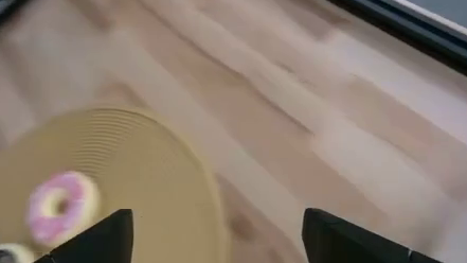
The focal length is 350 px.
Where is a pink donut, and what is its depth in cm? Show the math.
Position in the image: (64, 198)
Edges: (30, 226), (95, 187)
Apparent size = √((95 − 30)² + (226 − 187)²) = 76 px
Real size ≈ 7.9 cm
Distance from the camera = focal length × real size / apparent size = 350 × 7.9 / 76 = 36.4 cm
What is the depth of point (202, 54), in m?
0.411
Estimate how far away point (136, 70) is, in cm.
43.8
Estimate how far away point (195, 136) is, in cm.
37.0
